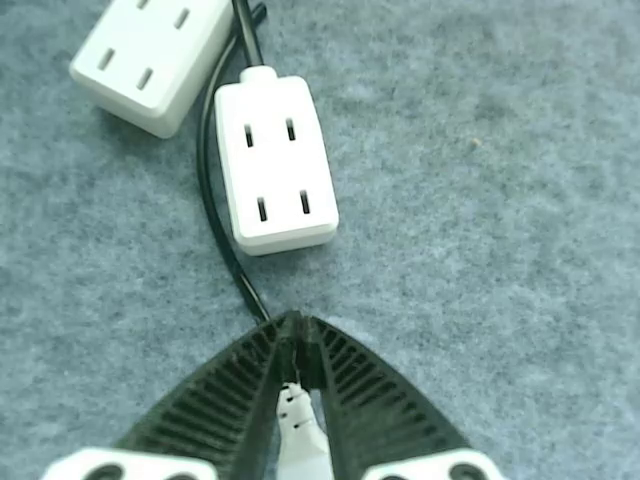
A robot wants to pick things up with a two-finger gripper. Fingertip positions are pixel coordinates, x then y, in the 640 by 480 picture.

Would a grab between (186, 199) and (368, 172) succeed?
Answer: Yes

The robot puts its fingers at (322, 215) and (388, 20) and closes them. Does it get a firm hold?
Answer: No

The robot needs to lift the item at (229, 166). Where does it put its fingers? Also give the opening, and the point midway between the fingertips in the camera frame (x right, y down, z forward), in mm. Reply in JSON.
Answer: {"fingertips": [[190, 178], [355, 150]], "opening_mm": 52, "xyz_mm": [-18, -24, 142]}

